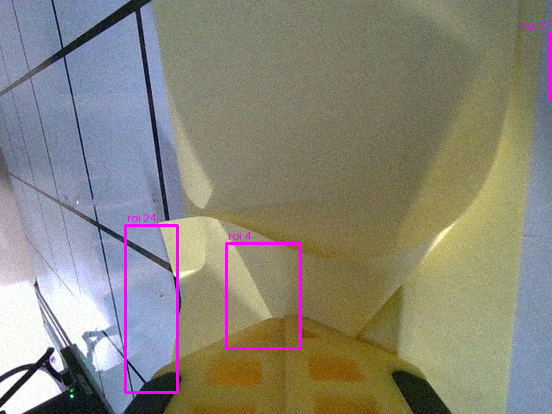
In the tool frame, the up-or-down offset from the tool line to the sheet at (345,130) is 6 cm up.
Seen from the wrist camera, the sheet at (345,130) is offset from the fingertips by 1 cm right.
